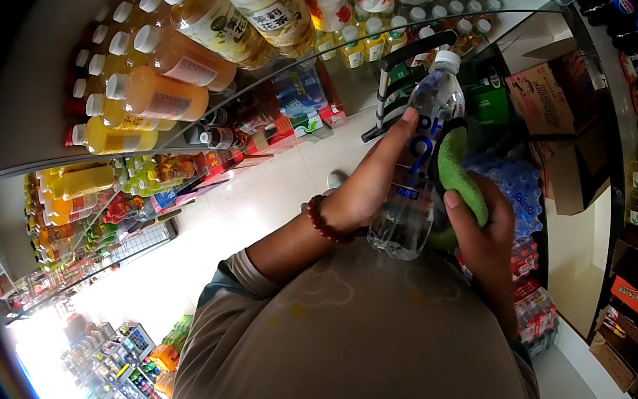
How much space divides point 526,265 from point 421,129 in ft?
3.562

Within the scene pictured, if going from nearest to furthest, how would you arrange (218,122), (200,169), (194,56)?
(194,56) → (218,122) → (200,169)

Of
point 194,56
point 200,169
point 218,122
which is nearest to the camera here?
point 194,56

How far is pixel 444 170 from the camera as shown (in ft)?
0.603

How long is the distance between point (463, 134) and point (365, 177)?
0.360 feet

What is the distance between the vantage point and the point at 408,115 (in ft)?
0.687

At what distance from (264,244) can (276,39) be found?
0.882ft

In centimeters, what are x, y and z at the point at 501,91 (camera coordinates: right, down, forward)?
(85.0, -51.8, 80.7)

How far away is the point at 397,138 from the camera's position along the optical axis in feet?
0.689

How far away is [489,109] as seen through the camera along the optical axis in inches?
37.68

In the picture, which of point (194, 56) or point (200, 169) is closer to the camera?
point (194, 56)

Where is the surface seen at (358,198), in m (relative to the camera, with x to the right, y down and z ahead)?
(0.039, -0.001, 0.236)

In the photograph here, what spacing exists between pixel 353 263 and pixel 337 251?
31 millimetres

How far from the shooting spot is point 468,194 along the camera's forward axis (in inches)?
6.80

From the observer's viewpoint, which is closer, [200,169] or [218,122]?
[218,122]

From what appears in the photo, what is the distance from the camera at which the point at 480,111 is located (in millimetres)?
1044

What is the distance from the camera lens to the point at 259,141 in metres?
0.975

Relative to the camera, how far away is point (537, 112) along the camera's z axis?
508 millimetres

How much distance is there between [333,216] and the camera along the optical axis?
25.6cm

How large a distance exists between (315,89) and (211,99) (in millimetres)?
366

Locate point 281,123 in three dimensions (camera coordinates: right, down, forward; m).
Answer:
(-0.159, -0.308, 0.947)

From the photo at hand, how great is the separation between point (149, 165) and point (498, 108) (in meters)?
1.538
